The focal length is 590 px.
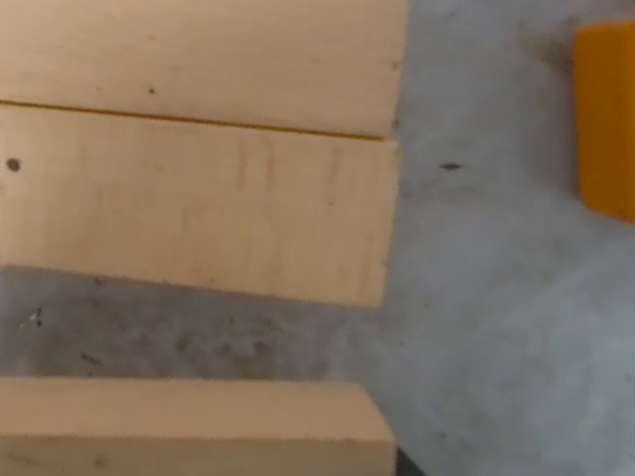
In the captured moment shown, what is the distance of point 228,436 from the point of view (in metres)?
0.09

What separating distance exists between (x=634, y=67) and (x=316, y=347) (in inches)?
2.51

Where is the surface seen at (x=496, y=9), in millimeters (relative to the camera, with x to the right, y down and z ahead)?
(29, -36, 108)

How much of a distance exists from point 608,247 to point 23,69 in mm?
103

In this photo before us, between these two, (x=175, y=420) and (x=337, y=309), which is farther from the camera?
(x=337, y=309)

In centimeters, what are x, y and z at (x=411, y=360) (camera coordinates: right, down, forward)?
(1.5, 2.0, 12.1)

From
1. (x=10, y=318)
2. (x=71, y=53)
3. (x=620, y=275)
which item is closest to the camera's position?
(x=71, y=53)

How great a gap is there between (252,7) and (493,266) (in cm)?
6.2

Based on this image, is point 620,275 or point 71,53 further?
point 620,275

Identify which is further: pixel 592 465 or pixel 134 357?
pixel 592 465

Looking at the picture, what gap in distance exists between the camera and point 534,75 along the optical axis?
0.370ft

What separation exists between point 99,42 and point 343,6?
0.120 ft

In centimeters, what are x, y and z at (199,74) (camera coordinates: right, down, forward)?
(-1.7, -2.3, 8.6)

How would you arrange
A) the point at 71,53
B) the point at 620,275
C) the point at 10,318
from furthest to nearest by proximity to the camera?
the point at 620,275
the point at 10,318
the point at 71,53

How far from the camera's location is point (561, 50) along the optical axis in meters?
0.11

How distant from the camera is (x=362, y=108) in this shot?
9.3 cm

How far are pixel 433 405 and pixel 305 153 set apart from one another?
5.5 cm

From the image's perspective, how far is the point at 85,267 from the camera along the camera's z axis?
0.09m

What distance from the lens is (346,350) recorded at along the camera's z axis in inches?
4.65

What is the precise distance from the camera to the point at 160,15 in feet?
0.27

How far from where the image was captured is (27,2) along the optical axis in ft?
0.25

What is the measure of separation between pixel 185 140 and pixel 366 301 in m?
0.04

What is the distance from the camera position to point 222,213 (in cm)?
9.2
